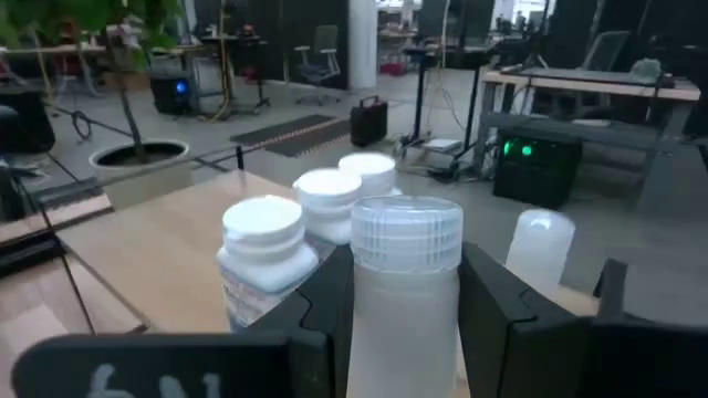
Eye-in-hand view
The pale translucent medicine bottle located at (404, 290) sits 0.090 metres from the camera.
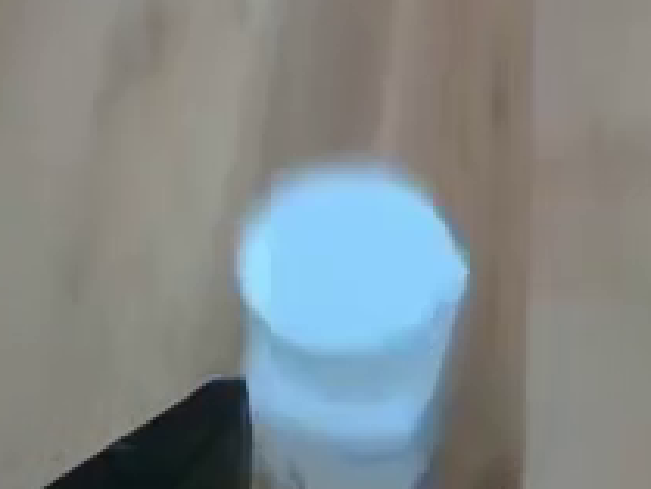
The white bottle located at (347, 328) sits 0.173 metres from the camera.
